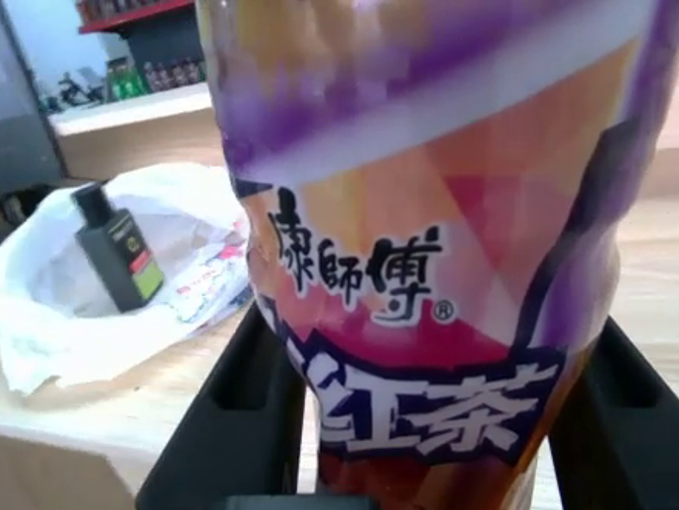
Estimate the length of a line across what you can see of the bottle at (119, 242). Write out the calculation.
Actual size ≈ 6.2 cm
Edge pixels: (87, 260), (139, 232)
Size in the image = √((139 − 87)² + (260 − 232)²) = 59 px
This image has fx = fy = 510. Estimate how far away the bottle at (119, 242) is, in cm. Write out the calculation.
Distance from the camera = focal length × actual size ÷ size in the image = 510 × 6.2 ÷ 59 = 53.6 cm
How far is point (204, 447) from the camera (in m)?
0.073
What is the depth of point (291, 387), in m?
0.087
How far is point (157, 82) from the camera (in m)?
2.275
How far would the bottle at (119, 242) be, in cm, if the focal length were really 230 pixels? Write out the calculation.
Distance from the camera = focal length × actual size ÷ size in the image = 230 × 6.2 ÷ 59 = 24.2 cm
